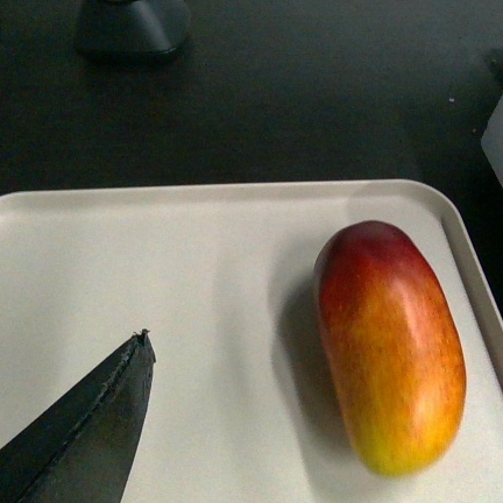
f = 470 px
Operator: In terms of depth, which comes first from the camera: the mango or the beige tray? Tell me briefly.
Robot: I'd say the mango.
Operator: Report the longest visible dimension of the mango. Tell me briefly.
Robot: 4 in.
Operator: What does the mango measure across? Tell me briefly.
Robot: roughly 2 in
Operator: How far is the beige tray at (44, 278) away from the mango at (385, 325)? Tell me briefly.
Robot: I get 8 in.
